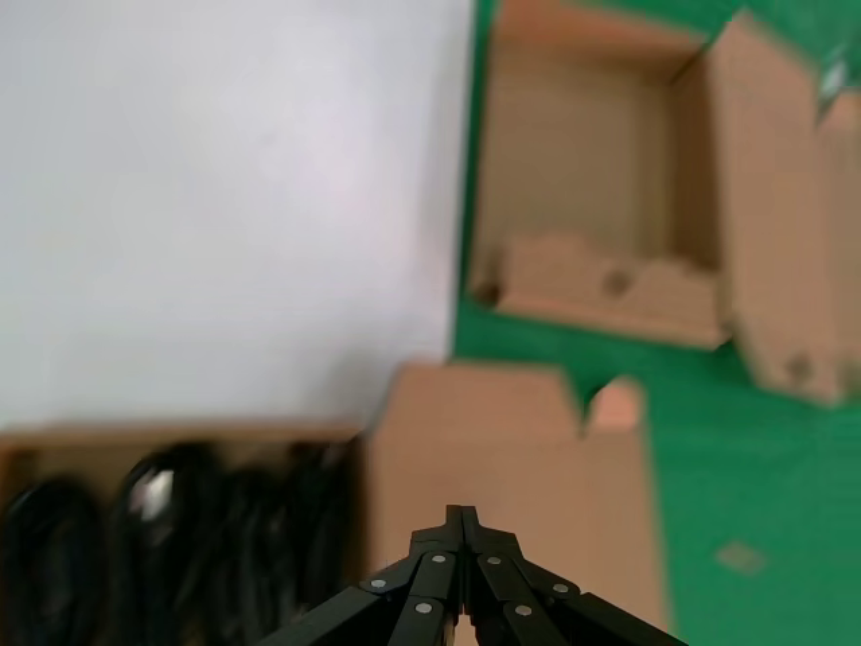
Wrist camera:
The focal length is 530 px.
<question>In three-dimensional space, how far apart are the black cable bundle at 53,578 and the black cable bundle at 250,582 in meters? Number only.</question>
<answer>0.098</answer>
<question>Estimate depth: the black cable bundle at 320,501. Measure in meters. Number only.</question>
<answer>0.289</answer>
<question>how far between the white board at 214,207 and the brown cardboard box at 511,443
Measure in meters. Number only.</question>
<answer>0.249</answer>
